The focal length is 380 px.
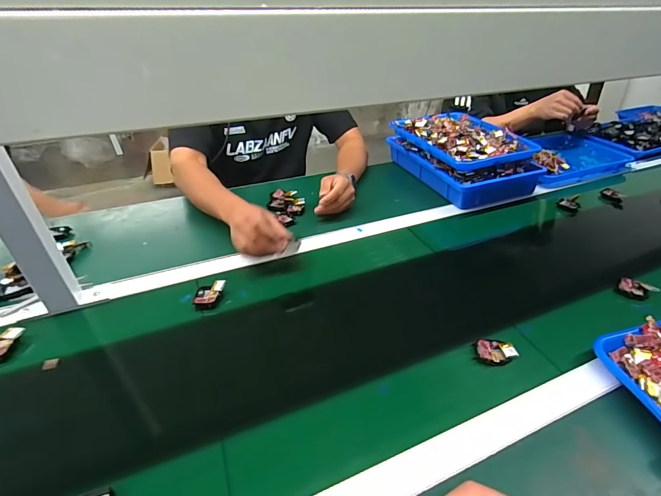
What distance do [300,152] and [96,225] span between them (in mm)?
532

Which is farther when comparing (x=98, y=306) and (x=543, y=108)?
(x=543, y=108)

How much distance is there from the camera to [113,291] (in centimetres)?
64.7

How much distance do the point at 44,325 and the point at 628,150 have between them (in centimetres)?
138.5

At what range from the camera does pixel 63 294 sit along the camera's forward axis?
0.601 metres

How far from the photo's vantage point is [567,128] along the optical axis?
104.5cm

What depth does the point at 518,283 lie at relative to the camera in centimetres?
162.0

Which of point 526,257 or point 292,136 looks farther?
point 526,257

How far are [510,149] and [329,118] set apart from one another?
1.639 ft

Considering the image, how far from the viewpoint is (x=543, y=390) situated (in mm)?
515

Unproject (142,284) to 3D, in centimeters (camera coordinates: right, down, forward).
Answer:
(-30.4, 5.9, 65.8)

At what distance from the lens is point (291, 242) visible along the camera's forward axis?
2.210 feet

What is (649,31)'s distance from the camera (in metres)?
0.393

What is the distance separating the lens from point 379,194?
0.900 metres

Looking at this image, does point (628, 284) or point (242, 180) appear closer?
point (628, 284)

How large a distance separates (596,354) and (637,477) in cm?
13.8

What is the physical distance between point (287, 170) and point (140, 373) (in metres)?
0.616

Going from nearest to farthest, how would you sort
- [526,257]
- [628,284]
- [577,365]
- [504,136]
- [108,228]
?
[577,365], [628,284], [108,228], [504,136], [526,257]

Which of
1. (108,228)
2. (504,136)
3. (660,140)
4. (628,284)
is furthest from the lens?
(660,140)

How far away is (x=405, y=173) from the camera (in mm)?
985

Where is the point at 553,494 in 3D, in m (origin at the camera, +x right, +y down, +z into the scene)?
(0.220, 0.242, 0.349)

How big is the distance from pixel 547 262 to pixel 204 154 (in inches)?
53.65

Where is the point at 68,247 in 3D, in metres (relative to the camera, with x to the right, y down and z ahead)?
(-0.475, -0.001, 0.753)
